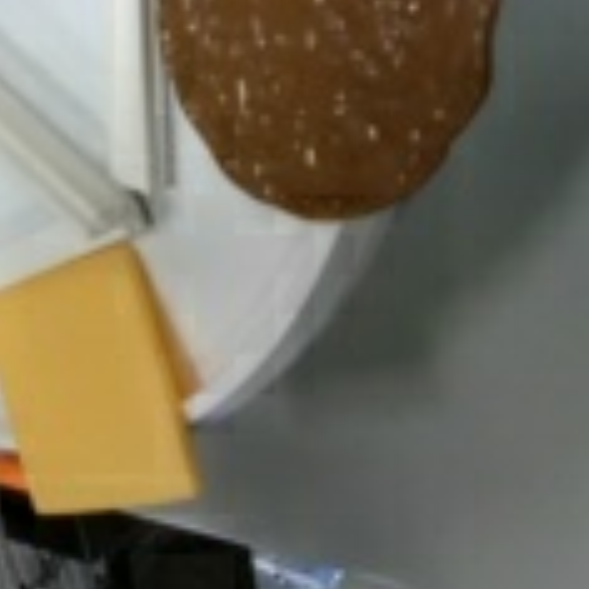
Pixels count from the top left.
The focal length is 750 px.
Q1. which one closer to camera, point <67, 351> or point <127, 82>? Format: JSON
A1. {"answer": "point <127, 82>"}

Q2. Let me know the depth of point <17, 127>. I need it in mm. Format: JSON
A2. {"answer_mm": 166}

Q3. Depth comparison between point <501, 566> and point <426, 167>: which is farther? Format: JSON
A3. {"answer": "point <501, 566>"}

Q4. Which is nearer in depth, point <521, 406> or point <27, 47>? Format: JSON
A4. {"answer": "point <27, 47>"}

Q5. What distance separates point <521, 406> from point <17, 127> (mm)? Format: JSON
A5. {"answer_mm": 173}

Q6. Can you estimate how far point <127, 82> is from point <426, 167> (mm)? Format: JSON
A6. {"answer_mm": 67}

